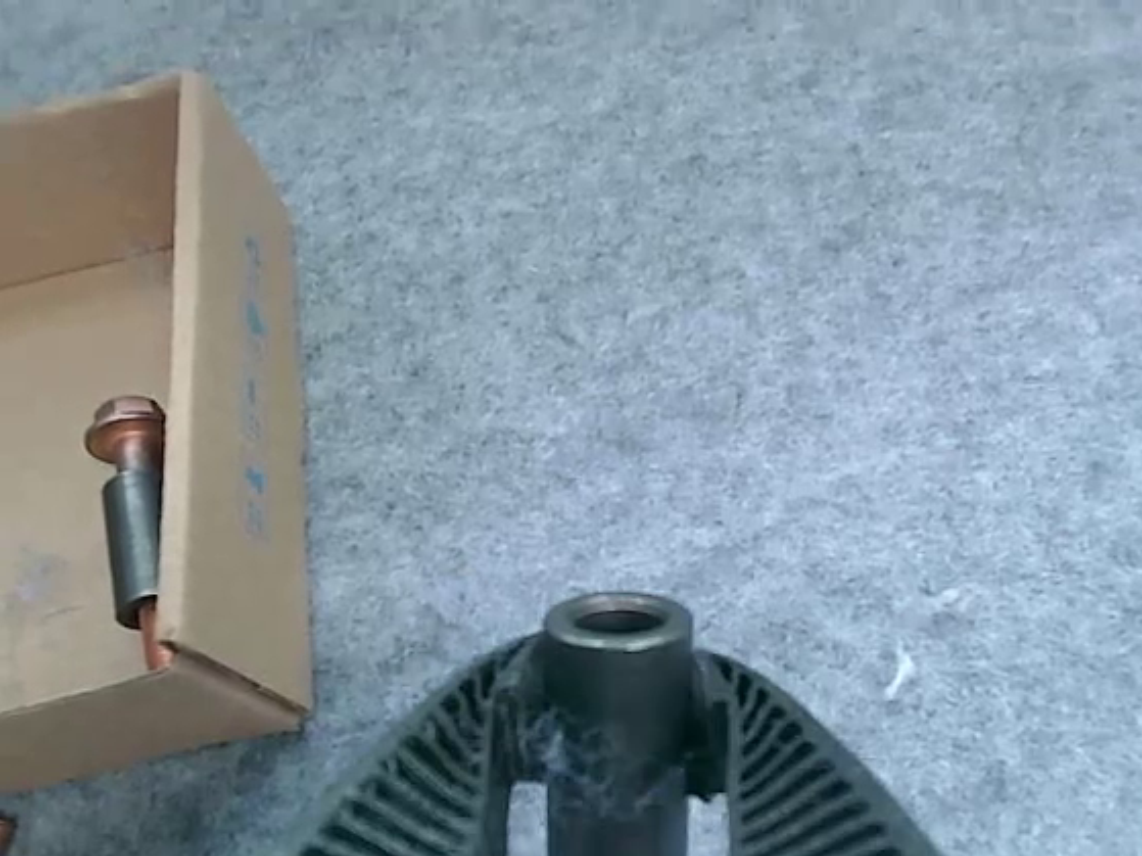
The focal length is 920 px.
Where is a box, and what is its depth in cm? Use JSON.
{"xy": [141, 223], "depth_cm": 26.0}
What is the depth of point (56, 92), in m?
0.311
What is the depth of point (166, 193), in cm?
25.4
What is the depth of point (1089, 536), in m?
0.205
